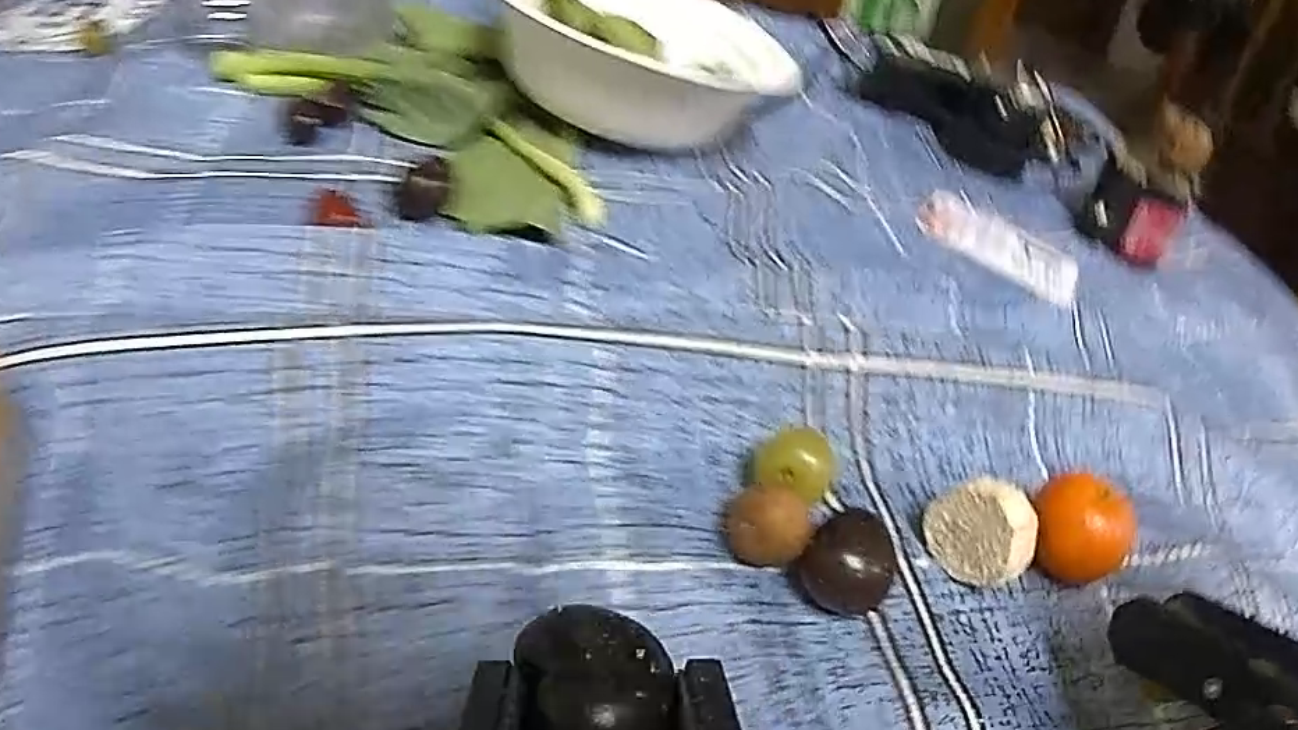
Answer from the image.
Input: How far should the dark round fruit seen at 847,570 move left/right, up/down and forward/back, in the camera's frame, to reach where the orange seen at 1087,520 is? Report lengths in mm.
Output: 82 right, 10 up, 16 forward
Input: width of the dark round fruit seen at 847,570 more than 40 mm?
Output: No
